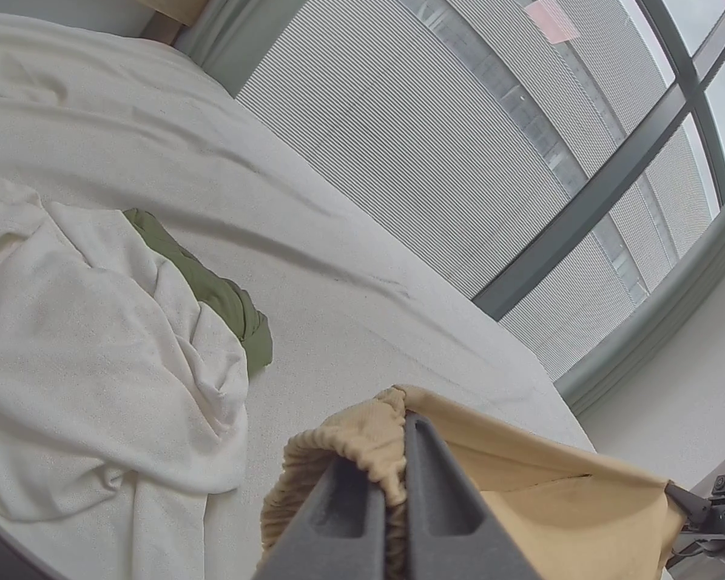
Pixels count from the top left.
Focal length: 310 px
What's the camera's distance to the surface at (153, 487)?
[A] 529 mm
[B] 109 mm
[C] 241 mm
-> [B] 109 mm
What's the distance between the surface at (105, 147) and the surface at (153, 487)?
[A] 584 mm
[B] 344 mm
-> [B] 344 mm
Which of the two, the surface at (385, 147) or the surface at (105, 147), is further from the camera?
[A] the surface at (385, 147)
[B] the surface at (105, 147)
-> [A] the surface at (385, 147)
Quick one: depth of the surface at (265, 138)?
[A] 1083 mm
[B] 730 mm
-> [B] 730 mm
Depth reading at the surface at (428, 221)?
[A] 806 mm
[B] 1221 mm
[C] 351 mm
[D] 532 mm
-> [B] 1221 mm
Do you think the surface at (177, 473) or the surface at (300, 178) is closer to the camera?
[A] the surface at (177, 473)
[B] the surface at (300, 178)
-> [A] the surface at (177, 473)
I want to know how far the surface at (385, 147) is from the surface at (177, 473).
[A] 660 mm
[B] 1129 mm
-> [B] 1129 mm
